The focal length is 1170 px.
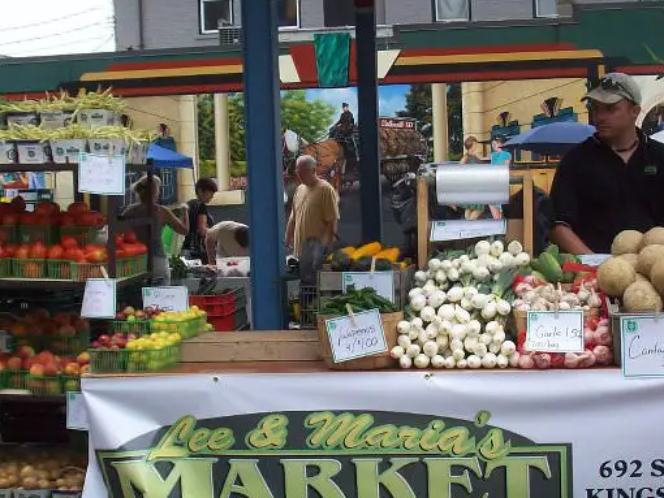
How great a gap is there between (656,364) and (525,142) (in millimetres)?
12110

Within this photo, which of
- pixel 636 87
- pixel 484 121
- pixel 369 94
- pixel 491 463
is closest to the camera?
pixel 491 463

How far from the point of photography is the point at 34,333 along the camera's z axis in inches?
227

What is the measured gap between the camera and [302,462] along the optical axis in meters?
4.54

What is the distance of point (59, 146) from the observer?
5479mm

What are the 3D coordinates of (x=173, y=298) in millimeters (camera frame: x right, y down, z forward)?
(-735, 231, 5447)

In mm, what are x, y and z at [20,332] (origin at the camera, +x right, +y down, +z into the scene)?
(-1524, 409, 5741)

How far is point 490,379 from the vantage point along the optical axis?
4416 millimetres

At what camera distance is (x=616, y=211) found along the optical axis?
222 inches

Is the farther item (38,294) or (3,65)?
(3,65)

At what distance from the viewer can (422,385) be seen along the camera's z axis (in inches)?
175

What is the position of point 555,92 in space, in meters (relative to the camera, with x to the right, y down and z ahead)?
(4.13, -2.88, 21.64)

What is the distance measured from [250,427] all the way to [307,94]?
805 inches

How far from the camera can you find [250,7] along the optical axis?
6.64 metres

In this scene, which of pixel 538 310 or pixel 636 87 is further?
pixel 636 87

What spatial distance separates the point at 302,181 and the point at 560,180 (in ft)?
18.0

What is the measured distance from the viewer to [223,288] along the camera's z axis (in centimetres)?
776

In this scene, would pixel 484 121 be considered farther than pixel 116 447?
Yes

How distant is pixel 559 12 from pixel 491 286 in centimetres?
1895

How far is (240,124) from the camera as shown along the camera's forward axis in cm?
2577

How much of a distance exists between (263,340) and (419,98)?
1852 centimetres

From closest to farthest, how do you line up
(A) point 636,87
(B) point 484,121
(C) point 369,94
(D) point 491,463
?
(D) point 491,463 < (A) point 636,87 < (C) point 369,94 < (B) point 484,121

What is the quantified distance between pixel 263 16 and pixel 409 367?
9.33ft
